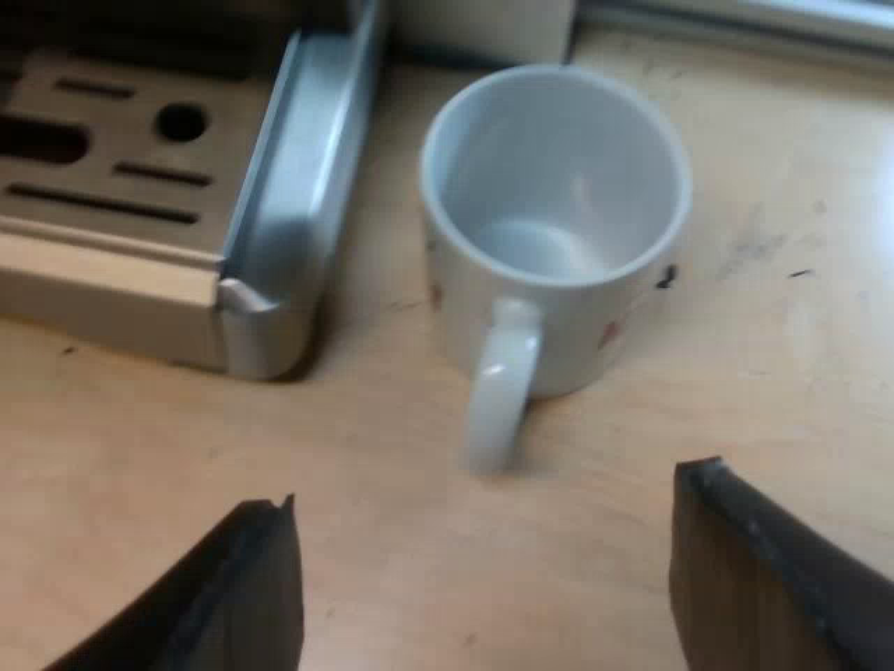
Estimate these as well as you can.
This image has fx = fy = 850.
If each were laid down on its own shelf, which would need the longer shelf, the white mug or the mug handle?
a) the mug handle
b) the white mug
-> b) the white mug
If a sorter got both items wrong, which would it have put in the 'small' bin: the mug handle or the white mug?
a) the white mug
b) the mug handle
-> a) the white mug
